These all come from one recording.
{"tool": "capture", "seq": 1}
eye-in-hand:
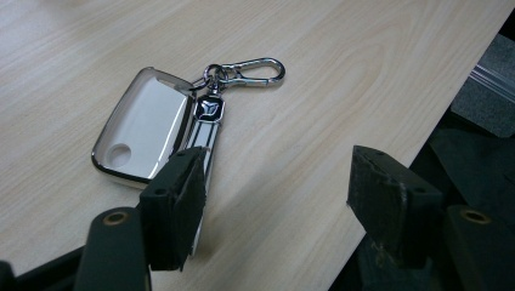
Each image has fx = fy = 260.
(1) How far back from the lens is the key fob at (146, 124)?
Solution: Somewhere near 13.8 cm.
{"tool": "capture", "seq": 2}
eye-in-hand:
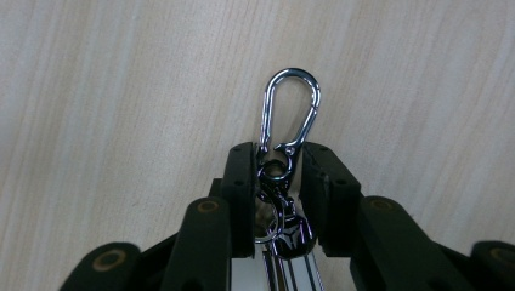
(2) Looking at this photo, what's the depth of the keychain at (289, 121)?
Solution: The keychain at (289, 121) sits about 10.7 cm away.
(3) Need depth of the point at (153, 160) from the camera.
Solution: Around 11.1 cm.
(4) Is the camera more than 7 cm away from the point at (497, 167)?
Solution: yes
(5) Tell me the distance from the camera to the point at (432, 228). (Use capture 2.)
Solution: Its depth is about 11.3 cm.
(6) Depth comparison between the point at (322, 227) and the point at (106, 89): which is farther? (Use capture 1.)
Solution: The point at (106, 89) is deeper.
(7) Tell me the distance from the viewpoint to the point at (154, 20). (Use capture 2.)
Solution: 10.4 cm.
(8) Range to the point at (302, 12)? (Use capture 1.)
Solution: Roughly 20.2 cm.
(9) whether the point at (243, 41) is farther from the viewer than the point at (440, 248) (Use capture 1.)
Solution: yes
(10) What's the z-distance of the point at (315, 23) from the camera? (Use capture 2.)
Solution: Roughly 10.4 cm from the viewpoint.
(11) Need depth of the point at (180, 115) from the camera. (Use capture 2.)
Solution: Maybe 10.8 cm.
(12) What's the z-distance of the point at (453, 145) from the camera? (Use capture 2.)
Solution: 10.9 cm.
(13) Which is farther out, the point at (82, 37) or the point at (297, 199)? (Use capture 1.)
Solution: That would be the point at (82, 37).
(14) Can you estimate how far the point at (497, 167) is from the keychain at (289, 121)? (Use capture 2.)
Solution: roughly 9.0 cm
